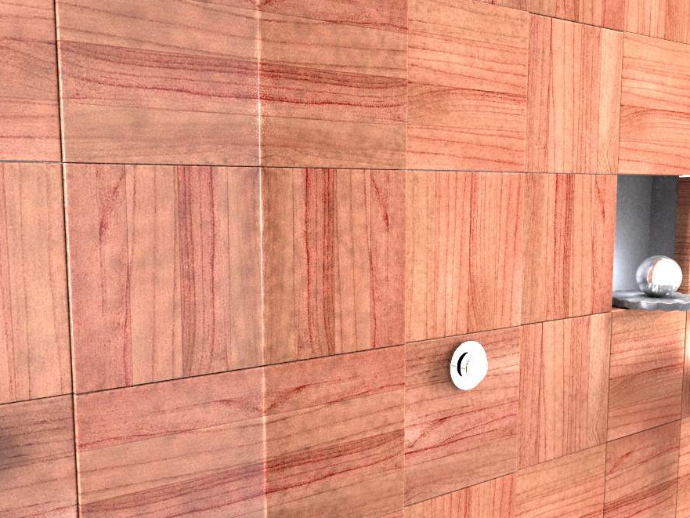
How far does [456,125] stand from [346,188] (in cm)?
21

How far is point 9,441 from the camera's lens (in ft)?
2.98

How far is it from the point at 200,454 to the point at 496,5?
0.76 m

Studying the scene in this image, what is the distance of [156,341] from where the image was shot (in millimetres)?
1008

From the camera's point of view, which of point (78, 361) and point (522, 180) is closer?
point (522, 180)

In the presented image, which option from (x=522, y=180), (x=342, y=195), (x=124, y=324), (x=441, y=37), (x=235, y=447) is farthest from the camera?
(x=235, y=447)

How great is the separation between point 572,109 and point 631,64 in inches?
2.4

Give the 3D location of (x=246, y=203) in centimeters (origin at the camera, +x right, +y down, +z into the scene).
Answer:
(-15, -9, 107)

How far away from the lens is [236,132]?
3.47ft

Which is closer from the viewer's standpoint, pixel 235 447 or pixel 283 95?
pixel 283 95

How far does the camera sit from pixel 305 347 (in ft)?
3.29

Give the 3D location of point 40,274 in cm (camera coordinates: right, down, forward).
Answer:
(-41, 2, 92)

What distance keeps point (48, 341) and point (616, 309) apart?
72cm

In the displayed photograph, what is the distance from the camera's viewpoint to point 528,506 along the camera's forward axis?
671 mm

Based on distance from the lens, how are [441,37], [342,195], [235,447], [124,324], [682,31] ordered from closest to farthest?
[682,31] → [441,37] → [342,195] → [124,324] → [235,447]

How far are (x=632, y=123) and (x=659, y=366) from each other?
7.6 inches

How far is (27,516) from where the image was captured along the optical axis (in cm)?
93

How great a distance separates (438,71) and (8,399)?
69 centimetres

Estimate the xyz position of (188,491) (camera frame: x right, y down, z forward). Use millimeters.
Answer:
(-241, 358, 1053)

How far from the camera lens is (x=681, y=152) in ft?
1.74

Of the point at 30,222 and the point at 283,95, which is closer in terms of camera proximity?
the point at 30,222

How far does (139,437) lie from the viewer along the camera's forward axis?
39.5 inches

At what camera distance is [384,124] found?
2.70 feet
